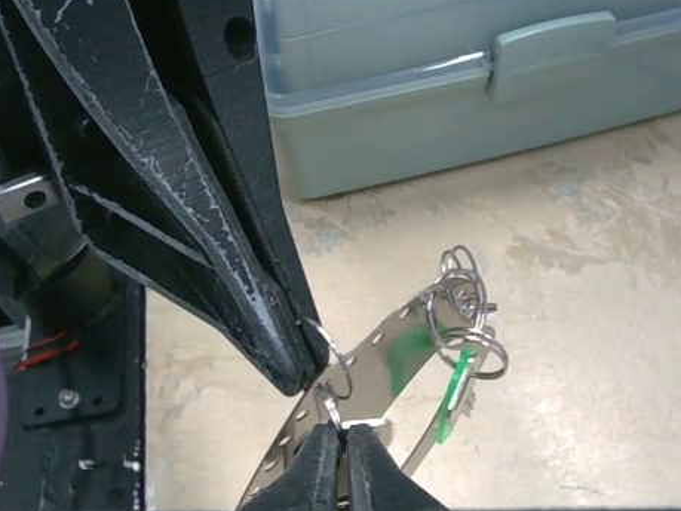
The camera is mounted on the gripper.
which of the point at x=135, y=146 and the point at x=561, y=43 does the camera see from farther away
Options: the point at x=561, y=43 | the point at x=135, y=146
Answer: the point at x=561, y=43
which of the point at x=294, y=291 and the point at x=531, y=122 does the camera see from farther away
Options: the point at x=531, y=122 | the point at x=294, y=291
Answer: the point at x=531, y=122
which of the point at x=281, y=85 and the point at x=362, y=450 does the camera see from farther away
Options: the point at x=281, y=85 | the point at x=362, y=450
Answer: the point at x=281, y=85
